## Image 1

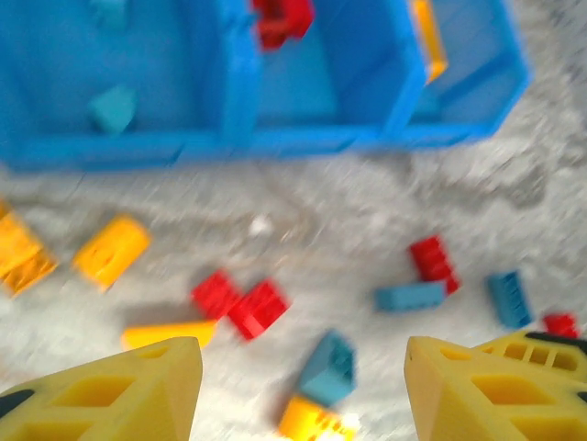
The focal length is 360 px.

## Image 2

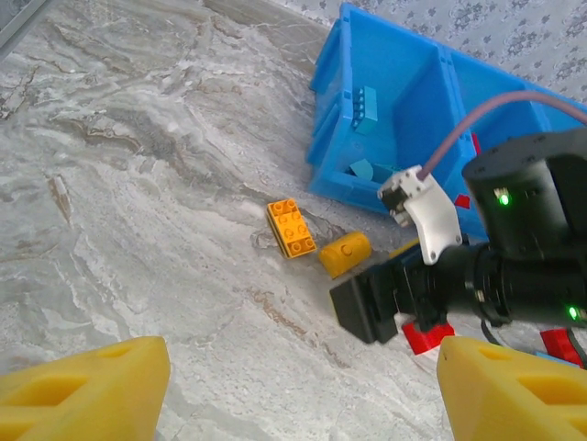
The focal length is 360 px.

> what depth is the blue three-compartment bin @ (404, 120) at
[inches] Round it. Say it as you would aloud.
Twenty inches
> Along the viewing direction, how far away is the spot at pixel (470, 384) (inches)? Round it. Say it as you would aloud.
Three inches
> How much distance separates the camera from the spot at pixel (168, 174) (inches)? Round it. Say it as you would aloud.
Fifteen inches
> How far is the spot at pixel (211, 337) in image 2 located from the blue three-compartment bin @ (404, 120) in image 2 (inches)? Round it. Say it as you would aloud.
Sixteen inches
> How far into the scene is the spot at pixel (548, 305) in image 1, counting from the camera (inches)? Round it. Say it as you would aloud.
Eighteen inches
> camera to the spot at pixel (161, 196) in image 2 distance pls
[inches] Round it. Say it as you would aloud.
Fourteen inches
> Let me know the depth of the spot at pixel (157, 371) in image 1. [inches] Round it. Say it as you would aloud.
Three inches
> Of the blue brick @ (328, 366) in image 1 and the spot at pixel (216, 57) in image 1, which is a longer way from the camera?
The blue brick @ (328, 366) in image 1
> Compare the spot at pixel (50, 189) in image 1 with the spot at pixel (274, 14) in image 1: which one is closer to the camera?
The spot at pixel (50, 189) in image 1
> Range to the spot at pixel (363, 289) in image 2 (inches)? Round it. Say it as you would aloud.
Eleven inches
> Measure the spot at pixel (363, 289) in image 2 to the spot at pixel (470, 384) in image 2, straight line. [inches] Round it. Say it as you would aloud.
Eight inches
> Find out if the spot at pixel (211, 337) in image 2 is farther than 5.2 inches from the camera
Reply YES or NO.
YES
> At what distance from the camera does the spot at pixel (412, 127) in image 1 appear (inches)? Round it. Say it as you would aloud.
Fourteen inches
